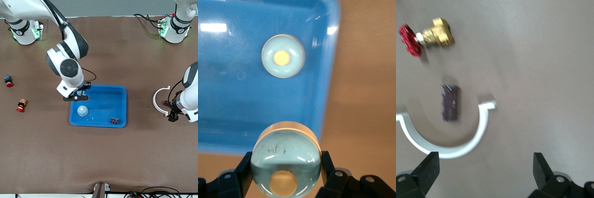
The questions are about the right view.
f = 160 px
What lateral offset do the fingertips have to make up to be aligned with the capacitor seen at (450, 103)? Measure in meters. 0.069 m left, more or less.
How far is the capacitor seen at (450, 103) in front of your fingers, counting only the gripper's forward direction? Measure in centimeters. Close to 11.6 cm.
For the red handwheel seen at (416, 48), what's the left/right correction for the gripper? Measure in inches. Just about 4.8 in left.
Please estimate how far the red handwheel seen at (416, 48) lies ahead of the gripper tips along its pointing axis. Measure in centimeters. Approximately 10.7 cm.
